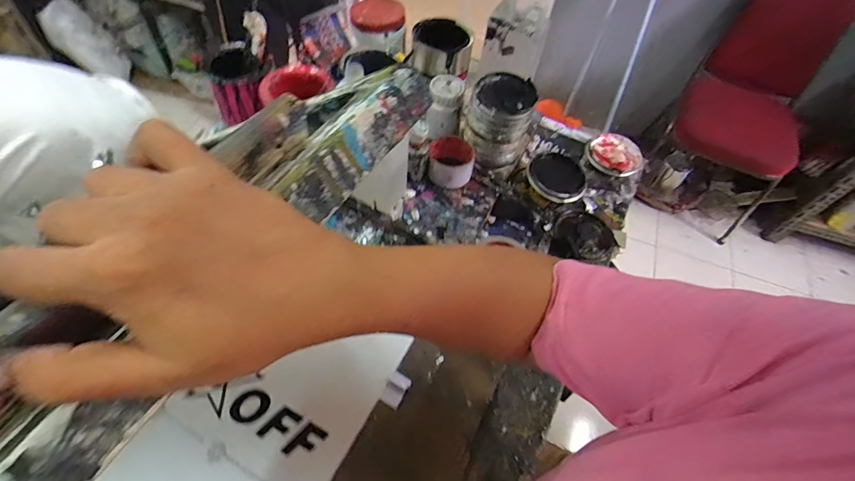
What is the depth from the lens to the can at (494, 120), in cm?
73.6
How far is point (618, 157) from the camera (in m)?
0.806
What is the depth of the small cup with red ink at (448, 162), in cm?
71.8
